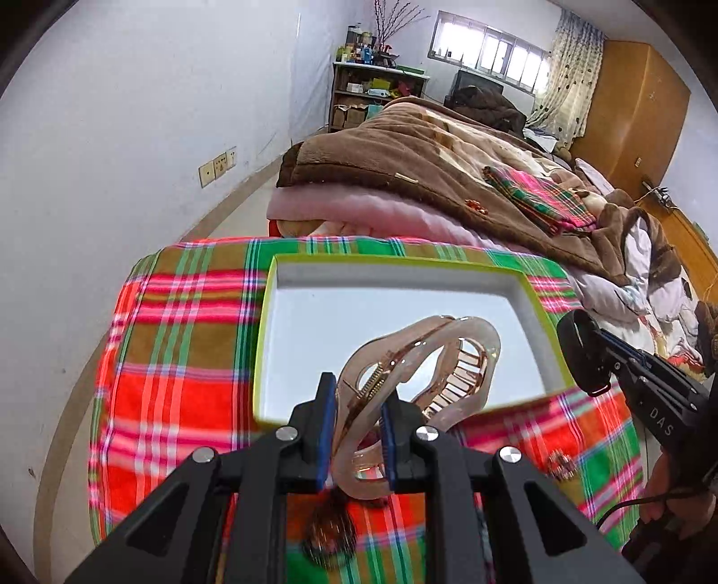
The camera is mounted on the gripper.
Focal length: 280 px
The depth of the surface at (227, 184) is 41.5 inches.
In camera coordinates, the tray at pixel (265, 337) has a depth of 7.9 inches.
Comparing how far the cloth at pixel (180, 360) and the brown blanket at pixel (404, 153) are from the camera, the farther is the brown blanket.
